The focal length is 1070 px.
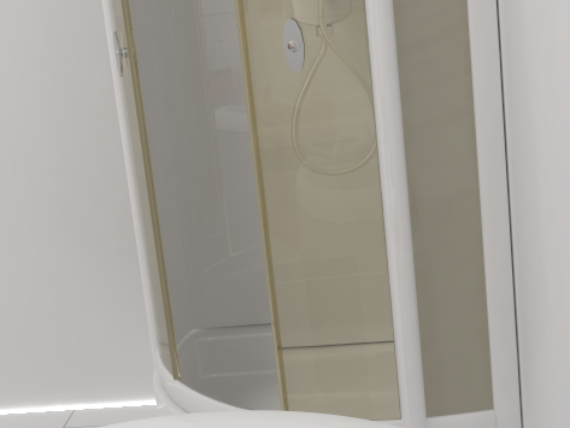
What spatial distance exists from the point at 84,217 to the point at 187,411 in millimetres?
821

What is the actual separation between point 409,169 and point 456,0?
0.34 m

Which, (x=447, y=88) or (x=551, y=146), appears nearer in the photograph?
(x=551, y=146)

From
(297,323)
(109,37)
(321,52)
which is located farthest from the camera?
(109,37)

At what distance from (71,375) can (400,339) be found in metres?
1.43

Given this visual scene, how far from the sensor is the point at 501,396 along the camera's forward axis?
2300 millimetres

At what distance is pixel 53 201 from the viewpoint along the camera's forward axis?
10.5 feet

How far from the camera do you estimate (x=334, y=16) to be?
212 centimetres

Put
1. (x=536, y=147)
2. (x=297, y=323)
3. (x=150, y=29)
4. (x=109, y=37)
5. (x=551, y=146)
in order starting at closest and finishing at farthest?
(x=551, y=146) → (x=536, y=147) → (x=297, y=323) → (x=109, y=37) → (x=150, y=29)

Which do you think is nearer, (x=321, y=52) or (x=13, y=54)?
(x=321, y=52)

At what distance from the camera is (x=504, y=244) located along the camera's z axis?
223 cm

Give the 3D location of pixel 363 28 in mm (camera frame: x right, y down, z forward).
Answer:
(153, -365, 2119)

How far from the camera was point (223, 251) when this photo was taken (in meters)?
3.17

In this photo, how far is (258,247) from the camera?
3.16 m

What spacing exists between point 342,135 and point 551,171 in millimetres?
601

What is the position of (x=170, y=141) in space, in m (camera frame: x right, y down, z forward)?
(-0.33, -0.21, 3.10)

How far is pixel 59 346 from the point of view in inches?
130

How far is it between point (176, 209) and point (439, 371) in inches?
44.4

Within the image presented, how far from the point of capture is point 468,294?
7.38 ft

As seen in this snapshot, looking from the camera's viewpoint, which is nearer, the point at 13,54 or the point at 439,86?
the point at 439,86

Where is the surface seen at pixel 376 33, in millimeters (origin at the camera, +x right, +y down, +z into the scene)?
(177, -352, 2100)

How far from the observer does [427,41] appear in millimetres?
2125

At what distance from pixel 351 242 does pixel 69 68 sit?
1254mm
